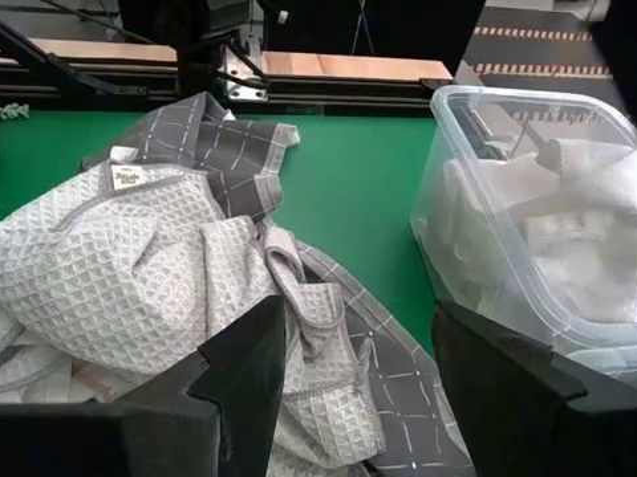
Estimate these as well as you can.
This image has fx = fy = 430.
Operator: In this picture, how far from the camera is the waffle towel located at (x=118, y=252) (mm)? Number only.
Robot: 252
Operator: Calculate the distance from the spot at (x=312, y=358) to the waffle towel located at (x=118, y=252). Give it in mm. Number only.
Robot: 130
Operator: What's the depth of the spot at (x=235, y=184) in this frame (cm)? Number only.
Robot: 38.0
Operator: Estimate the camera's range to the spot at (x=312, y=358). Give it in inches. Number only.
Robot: 10.2
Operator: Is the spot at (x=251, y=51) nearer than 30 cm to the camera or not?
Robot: nope
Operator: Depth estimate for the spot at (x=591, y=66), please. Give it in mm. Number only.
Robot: 2971
